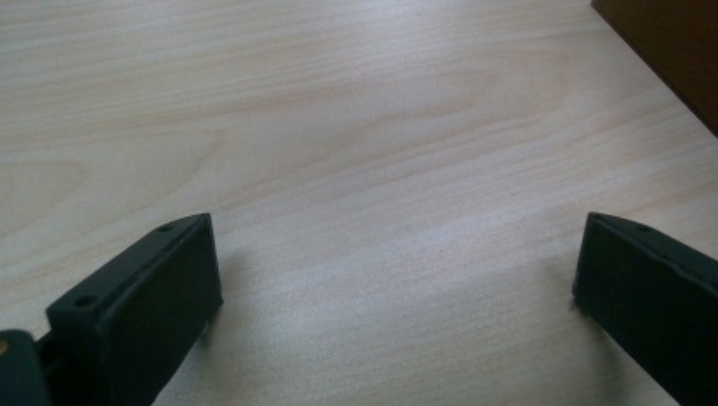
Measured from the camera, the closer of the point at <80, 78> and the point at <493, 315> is the point at <493, 315>.
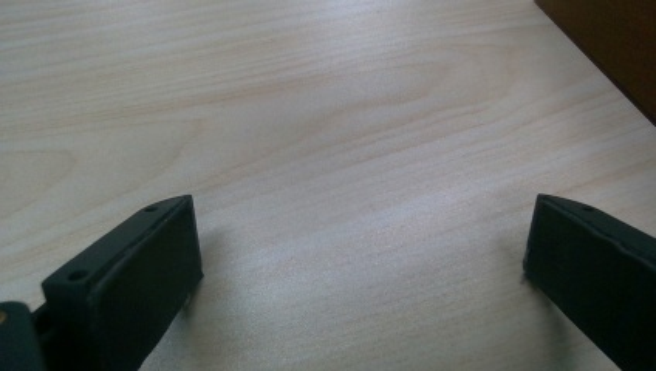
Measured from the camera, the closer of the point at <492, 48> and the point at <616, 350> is the point at <616, 350>.
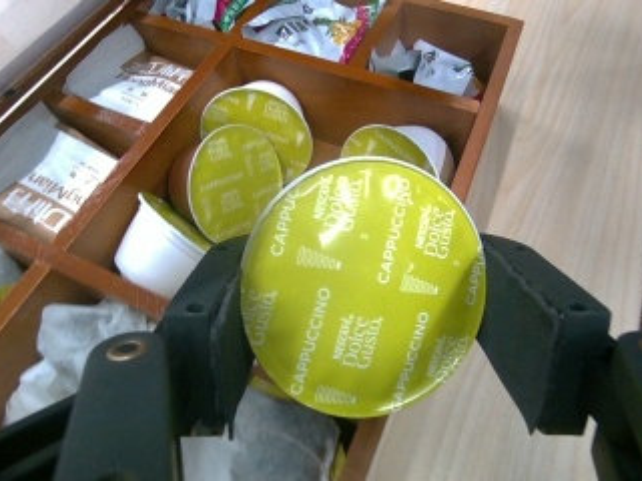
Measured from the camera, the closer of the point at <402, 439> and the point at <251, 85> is the point at <402, 439>.
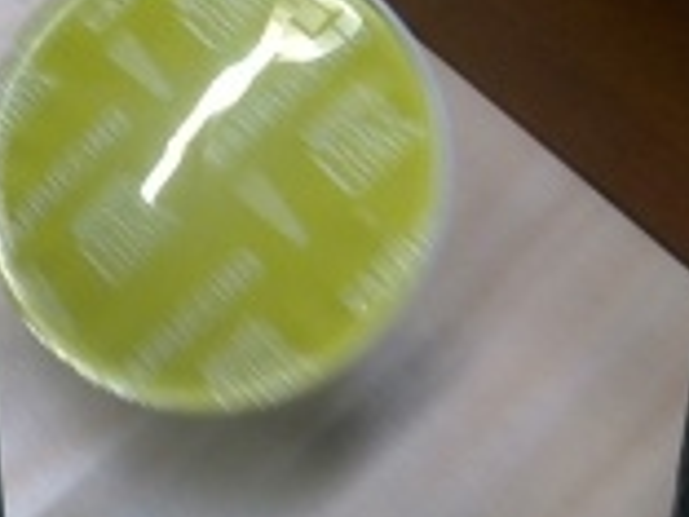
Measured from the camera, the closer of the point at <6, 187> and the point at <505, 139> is the point at <6, 187>.
